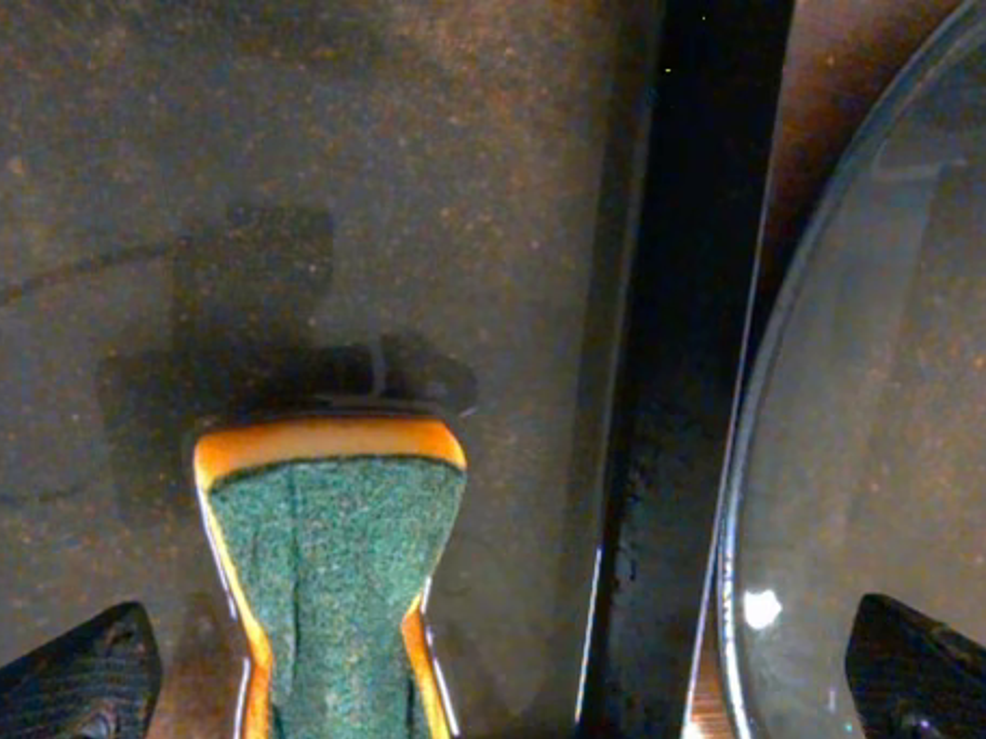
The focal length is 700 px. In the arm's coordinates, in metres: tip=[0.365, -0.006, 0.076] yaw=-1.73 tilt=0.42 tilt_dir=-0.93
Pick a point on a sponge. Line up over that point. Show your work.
Sponge: at (334, 573)
Spot straight below the gripper: (428, 519)
Offset right in the image ≈ -0.019 m
Offset up in the image ≈ -0.009 m
Image right, in the arm's axes = (cos(yaw), sin(yaw)) = (cos(-1.73), sin(-1.73)) = (-0.159, -0.987)
Image up, in the arm's axes = (-sin(yaw), cos(yaw)) = (0.987, -0.159)
Move = offset right × image right + offset up × image up = -0.019 × (-0.159, -0.987) + (-0.009) × (0.987, -0.159) = (-0.006, 0.020) m
New position = tip + move = (0.365, -0.006) + (-0.006, 0.020) = (0.359, 0.014) m
Length of the move = √((-0.006)² + 0.020²) = 0.021 m
Lined up before the move (within 0.02 m)? 0.021 ≥ 0.02, so no
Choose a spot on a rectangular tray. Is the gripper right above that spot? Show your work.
Rectangular tray: at (72, 258)
Spot straight below the gripper: (428, 519)
Offset right in the image ≈ -0.068 m
Offset up in the image ≈ 0.052 m
Image right, in the arm's axes = (cos(yaw), sin(yaw)) = (cos(-1.73), sin(-1.73)) = (-0.159, -0.987)
Image up, in the arm's axes = (-sin(yaw), cos(yaw)) = (0.987, -0.159)
Move = offset right × image right + offset up × image up = -0.068 × (-0.159, -0.987) + 0.052 × (0.987, -0.159) = (0.062, 0.059) m
New position = tip + move = (0.365, -0.006) + (0.062, 0.059) = (0.427, 0.053) m
Length of the move = √(0.062² + 0.059²) = 0.086 m
Lined up (within 0.02 m)? 0.086 ≥ 0.02, so no
